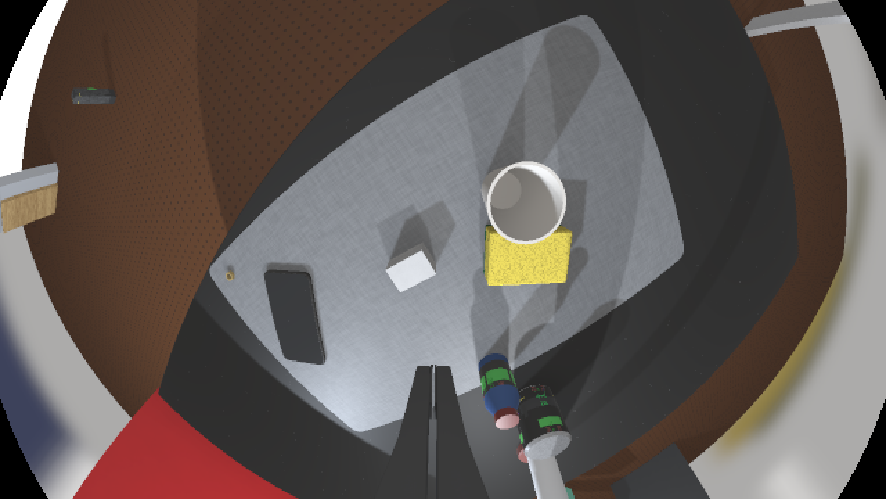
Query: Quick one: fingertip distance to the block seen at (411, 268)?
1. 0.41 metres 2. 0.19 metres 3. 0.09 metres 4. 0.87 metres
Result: 2
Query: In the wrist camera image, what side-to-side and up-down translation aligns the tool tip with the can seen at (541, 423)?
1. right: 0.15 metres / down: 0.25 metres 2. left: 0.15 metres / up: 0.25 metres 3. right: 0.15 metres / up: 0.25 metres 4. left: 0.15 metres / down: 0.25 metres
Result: 1
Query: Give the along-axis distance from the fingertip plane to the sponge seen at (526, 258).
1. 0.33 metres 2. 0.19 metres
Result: 2
